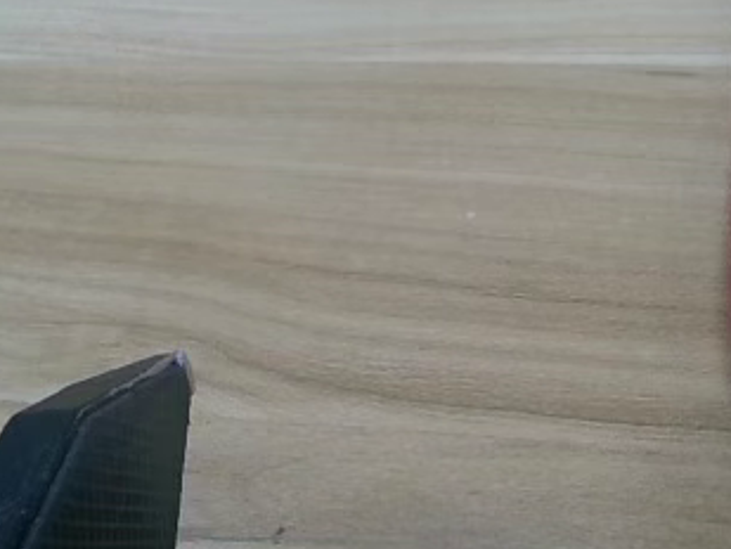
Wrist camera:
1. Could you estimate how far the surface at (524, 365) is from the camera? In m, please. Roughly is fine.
The depth is 0.17 meters.
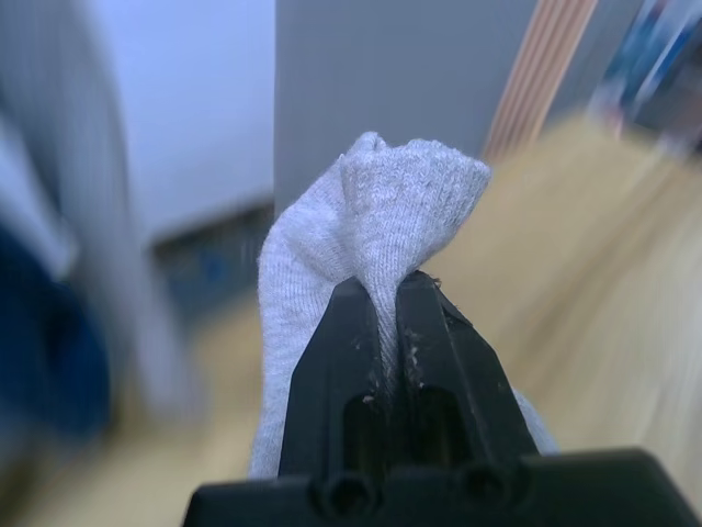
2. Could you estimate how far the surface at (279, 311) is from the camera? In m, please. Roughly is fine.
The depth is 0.11 meters.
